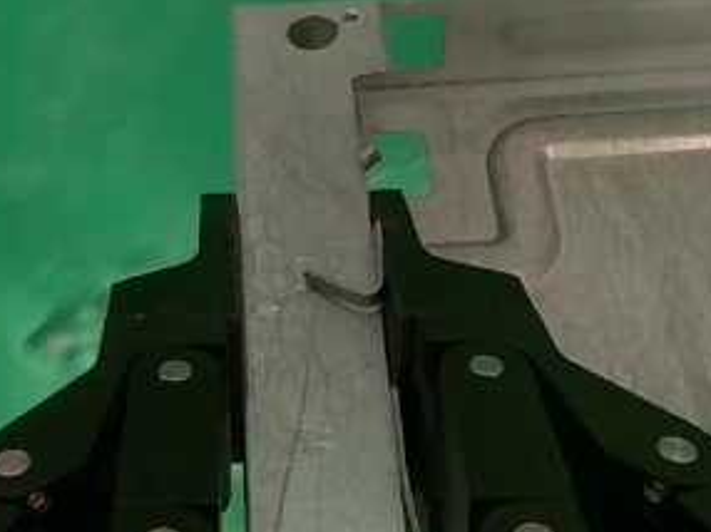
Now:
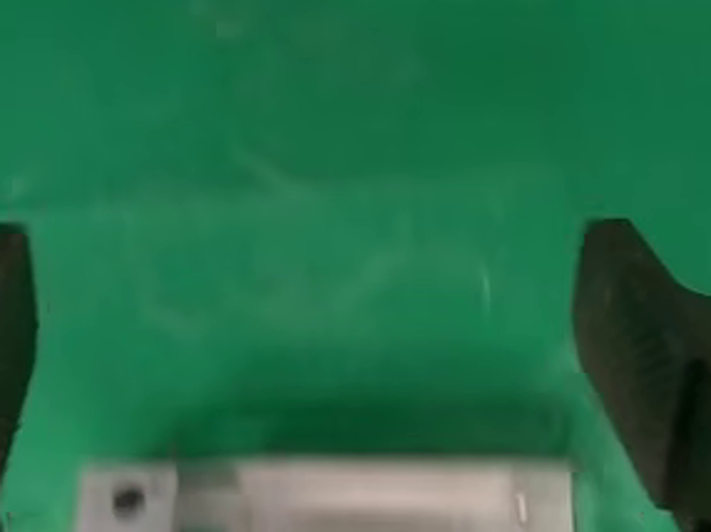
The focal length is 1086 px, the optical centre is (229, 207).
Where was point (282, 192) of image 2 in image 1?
out of view
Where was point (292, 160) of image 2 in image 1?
out of view
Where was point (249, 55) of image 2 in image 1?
out of view
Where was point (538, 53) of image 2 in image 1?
out of view
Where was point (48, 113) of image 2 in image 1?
out of view
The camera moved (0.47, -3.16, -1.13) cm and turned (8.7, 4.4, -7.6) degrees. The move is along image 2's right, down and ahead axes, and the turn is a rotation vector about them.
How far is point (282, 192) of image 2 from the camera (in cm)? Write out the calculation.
Same point in image 1: out of view, so can't triangulate
Depth by eye ≈ 31.7 cm
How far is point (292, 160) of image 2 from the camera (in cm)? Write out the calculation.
Same point in image 1: out of view, so can't triangulate
Depth by eye ≈ 32.2 cm
